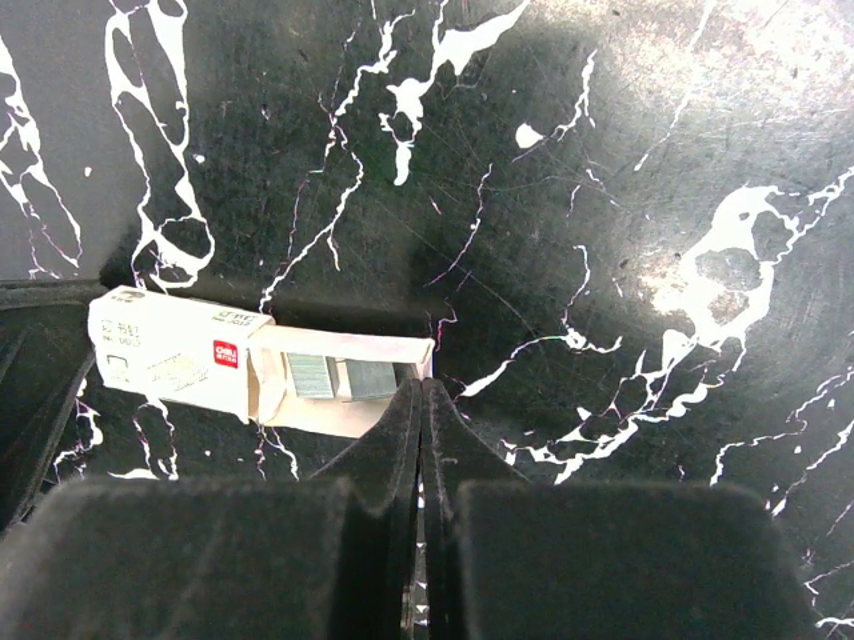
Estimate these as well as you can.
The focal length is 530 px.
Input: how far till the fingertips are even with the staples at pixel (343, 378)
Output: 0.9cm
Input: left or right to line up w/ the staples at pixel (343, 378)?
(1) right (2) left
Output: 2
